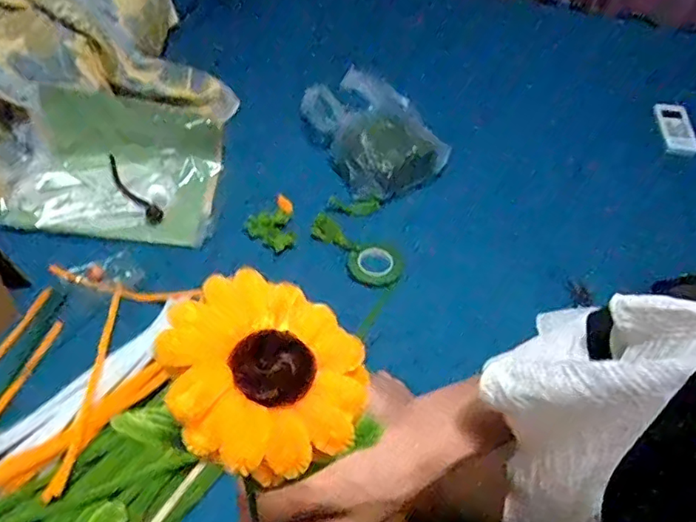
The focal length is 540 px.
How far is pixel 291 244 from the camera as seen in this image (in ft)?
2.482

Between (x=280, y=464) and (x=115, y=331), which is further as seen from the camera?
(x=115, y=331)

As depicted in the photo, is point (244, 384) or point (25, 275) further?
point (25, 275)

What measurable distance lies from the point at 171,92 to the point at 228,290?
82.7cm

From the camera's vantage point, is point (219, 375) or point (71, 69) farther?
point (71, 69)

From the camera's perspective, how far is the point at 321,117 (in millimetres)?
848

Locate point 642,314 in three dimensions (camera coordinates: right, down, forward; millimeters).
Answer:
(160, 29, 302)

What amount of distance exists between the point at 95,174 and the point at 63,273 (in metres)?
0.180

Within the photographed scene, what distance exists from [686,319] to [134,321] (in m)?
0.585

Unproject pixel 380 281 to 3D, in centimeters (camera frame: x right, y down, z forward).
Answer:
(4.4, 2.8, 73.7)

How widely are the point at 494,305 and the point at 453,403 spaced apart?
32.4 centimetres

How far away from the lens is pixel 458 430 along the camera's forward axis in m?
0.343

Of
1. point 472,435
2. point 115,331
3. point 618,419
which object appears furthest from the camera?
point 115,331

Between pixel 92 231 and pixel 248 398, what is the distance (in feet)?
2.157

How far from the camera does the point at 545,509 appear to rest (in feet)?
1.046

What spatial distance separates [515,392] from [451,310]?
0.403 m

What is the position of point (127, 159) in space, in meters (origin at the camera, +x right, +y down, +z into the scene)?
(-0.336, -0.155, 0.809)

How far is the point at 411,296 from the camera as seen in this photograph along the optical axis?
28.36 inches

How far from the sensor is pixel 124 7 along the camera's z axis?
915 millimetres

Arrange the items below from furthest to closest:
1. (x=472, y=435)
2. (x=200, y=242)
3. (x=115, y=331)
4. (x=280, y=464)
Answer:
1. (x=200, y=242)
2. (x=115, y=331)
3. (x=472, y=435)
4. (x=280, y=464)

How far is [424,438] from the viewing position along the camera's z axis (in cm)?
34.2

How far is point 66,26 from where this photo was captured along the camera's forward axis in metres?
0.805

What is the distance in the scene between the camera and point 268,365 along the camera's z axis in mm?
167
